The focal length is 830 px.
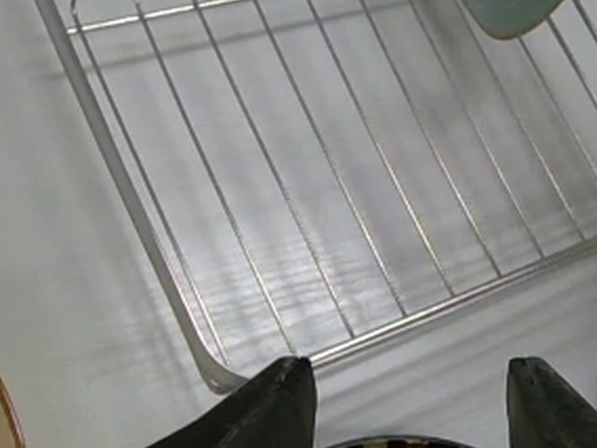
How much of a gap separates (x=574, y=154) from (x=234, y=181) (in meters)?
0.210

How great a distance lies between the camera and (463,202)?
0.461 metres

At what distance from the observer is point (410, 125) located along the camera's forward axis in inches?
18.72

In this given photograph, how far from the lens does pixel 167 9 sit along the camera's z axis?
47.1 cm

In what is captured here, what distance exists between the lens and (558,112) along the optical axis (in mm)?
503

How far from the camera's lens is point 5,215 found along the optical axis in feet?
1.337

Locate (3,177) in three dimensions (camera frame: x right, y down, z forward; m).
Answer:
(-0.136, -0.021, 0.415)

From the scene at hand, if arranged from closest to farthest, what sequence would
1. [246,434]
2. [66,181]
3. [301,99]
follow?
[246,434], [66,181], [301,99]

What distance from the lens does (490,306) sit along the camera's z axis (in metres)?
0.441

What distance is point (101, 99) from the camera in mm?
441

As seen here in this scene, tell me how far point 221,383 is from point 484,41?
27.5 cm

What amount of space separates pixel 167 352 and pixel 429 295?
13.8 cm

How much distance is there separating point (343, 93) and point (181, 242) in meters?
0.129

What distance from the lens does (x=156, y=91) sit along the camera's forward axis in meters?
0.450

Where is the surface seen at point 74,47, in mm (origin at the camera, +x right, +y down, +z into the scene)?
(-112, -89, 450)

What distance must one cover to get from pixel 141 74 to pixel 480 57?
7.93 inches

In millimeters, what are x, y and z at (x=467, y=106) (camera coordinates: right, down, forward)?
(102, -71, 490)

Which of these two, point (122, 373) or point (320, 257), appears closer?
point (122, 373)

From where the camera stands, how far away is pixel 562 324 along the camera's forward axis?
0.446 m

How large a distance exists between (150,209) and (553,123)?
24.8cm

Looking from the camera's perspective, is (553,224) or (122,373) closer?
(122,373)

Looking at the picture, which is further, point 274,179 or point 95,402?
point 274,179

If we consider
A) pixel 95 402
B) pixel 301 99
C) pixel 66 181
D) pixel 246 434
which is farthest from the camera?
pixel 301 99
